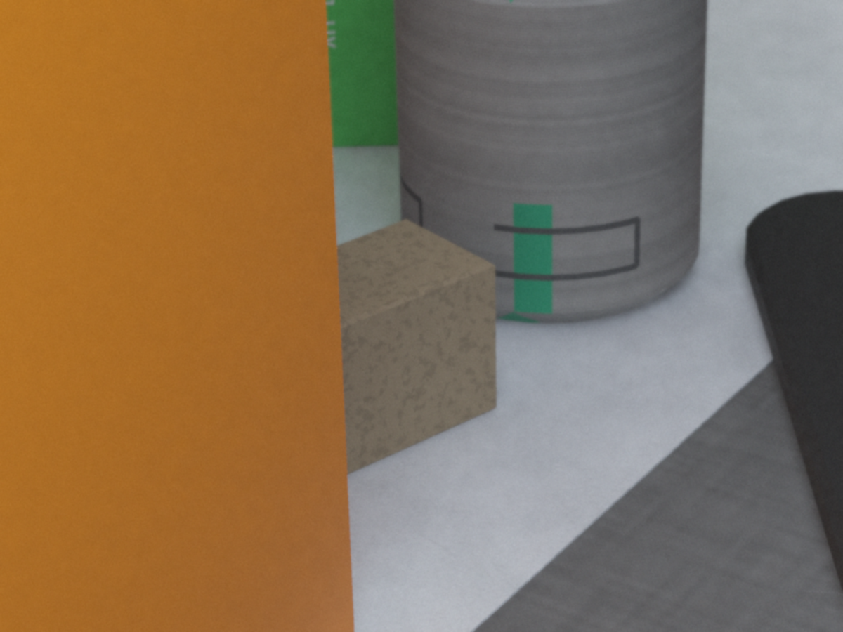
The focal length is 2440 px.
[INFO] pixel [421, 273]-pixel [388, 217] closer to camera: Pixel [421, 273].
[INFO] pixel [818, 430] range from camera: 0.51 metres.
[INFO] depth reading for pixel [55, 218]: 0.34 metres.
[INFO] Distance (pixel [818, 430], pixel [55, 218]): 0.23 metres.
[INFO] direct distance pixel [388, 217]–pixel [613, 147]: 0.10 metres.
